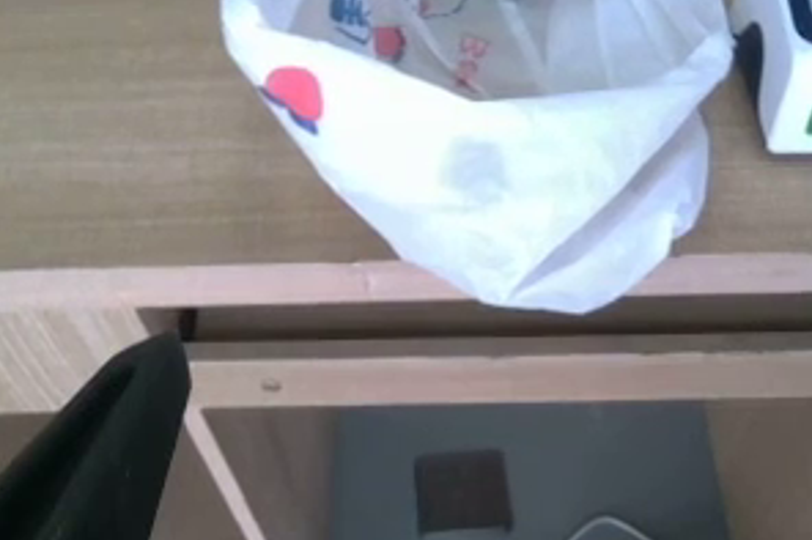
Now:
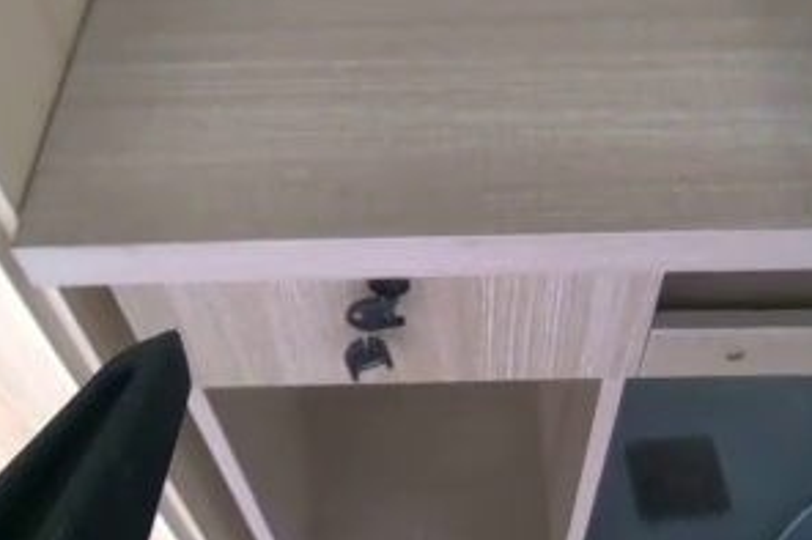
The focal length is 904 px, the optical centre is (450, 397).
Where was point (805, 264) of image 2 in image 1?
[240, 299]
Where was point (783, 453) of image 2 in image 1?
[573, 467]
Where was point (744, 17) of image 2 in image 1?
hidden
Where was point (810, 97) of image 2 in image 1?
hidden
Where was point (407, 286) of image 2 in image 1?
out of view
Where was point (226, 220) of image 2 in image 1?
out of view
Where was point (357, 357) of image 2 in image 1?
out of view
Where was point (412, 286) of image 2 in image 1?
out of view
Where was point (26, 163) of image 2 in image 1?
out of view
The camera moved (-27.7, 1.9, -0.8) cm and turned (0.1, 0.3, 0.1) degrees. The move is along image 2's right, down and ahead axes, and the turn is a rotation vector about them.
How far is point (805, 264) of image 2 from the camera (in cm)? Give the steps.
Same point in image 1: (240, 299)
Lens distortion: small
Without the rotation = (240, 299) rotated by (-0.1, -0.3, -0.1) degrees = (235, 301)
Parallax in x = 235 - 805 = -570 px
Pixels from centre = 235 - 450 = -215 px
Depth = (focal length × move right - pixels from centre × move ahead) / parallax = (904 × (-27.7) - (-215) × (-0.8)) / (-570) = (-25040.8 - 172) / (-570) = -25212.8 / (-570) = 44.2 cm
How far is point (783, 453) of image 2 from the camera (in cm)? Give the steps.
Same point in image 1: (573, 467)
Lens distortion: small
Without the rotation = (573, 467) rotated by (-0.1, -0.3, -0.1) degrees = (568, 468)
Parallax in x = 568 - 783 = -215 px
Pixels from centre = 568 - 450 = 118 px
Depth = (focal length × move right - pixels from centre × move ahead) / parallax = (904 × (-27.7) - 118 × (-0.8)) / (-215) = (-25040.8 - (-94.4)) / (-215) = -24946.4 / (-215) = 116.0 cm
